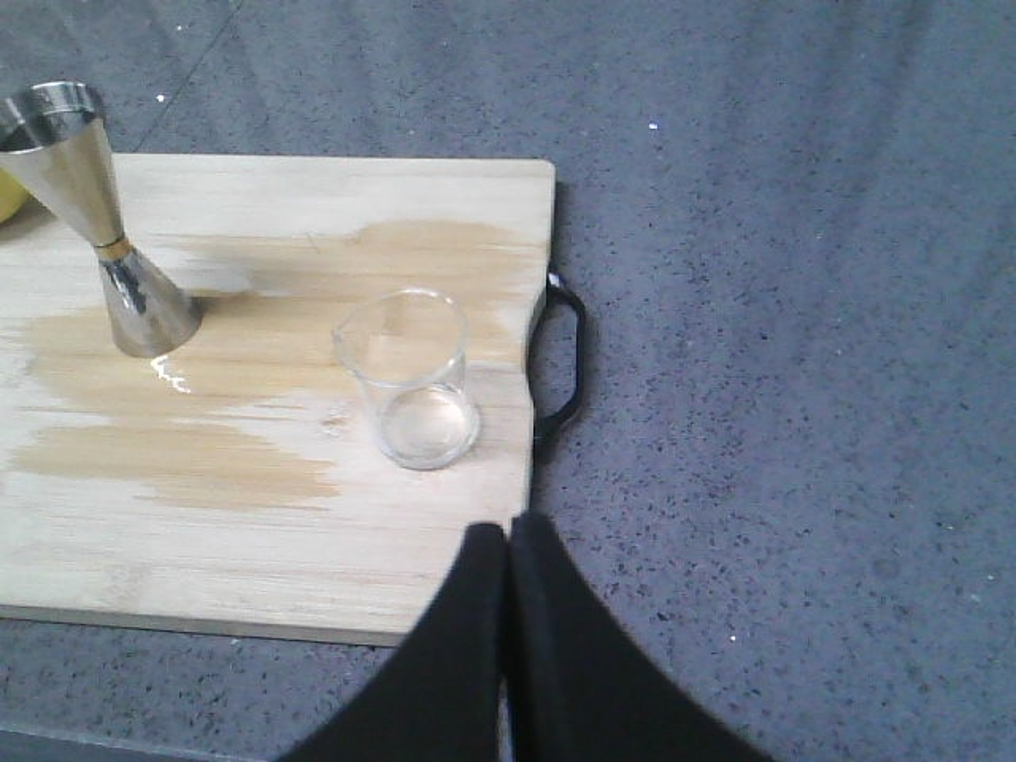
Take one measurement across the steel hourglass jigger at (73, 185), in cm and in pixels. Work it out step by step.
Real size ≈ 12.1 cm
Edges: (30, 89), (152, 357)
Size in the image = √((152 - 30)² + (357 - 89)²) = 294 px
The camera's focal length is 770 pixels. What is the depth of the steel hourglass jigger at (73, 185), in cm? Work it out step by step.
Depth = focal length · real size / size in the image = 770 · 12.1 / 294 = 31.7 cm
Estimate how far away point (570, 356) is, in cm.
37.1
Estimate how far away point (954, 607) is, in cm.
28.4
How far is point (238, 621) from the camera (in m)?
0.279
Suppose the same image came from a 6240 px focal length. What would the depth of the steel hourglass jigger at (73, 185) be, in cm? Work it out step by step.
Depth = focal length · real size / size in the image = 6240 · 12.1 / 294 = 256.8 cm
